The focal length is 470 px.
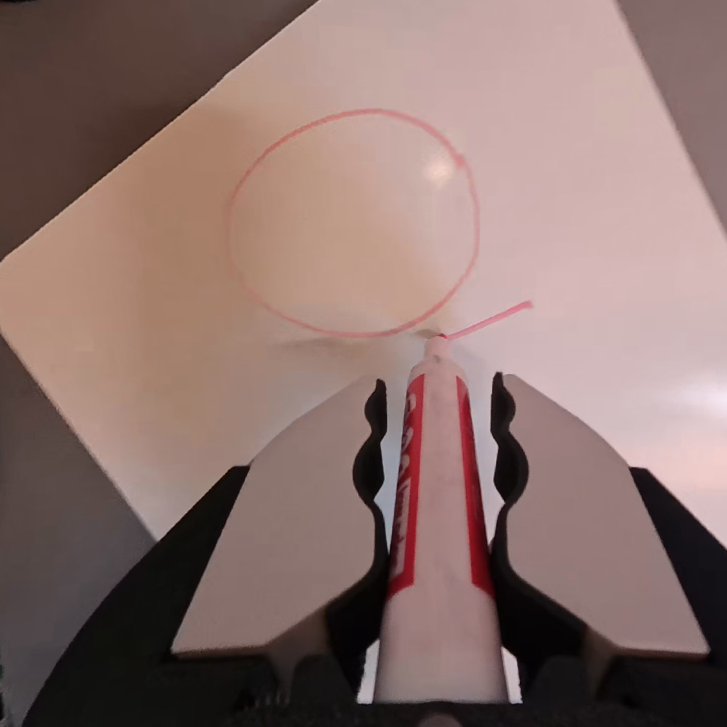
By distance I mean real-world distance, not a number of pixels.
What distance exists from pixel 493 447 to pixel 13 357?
0.184m

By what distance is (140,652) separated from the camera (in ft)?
0.210

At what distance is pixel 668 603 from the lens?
0.058m

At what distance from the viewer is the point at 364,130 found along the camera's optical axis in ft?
0.525

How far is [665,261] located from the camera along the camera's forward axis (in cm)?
13.9

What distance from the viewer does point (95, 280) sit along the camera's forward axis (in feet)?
0.628

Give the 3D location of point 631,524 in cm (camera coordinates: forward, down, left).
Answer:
(7.1, 2.8, -4.6)

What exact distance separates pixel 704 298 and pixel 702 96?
58 millimetres

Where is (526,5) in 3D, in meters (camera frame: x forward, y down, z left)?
(0.144, -0.103, -0.050)

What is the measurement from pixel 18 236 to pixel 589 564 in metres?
0.216

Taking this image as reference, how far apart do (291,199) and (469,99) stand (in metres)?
0.064

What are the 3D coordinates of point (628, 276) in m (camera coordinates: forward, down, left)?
(0.142, -0.027, -0.086)

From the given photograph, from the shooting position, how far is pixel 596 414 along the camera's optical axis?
14.9 centimetres

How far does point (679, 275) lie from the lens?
0.138 meters

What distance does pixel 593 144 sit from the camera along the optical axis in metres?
0.142

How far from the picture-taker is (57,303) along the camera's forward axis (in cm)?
19.6

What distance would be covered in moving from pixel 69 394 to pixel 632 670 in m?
0.207
